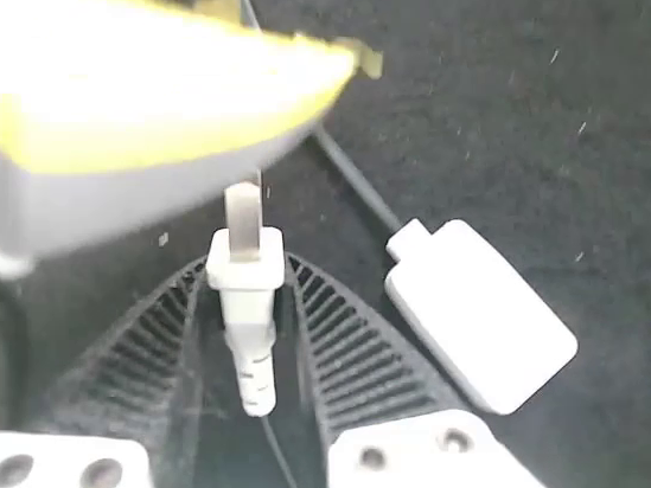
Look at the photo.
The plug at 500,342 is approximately 3.3 cm in width.
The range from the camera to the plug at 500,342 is 14.7 cm.
